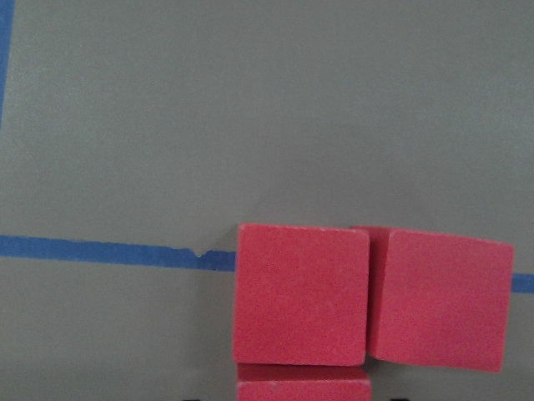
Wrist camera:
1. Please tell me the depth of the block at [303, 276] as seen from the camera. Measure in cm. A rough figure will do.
15 centimetres
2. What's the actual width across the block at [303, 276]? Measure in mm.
50 millimetres
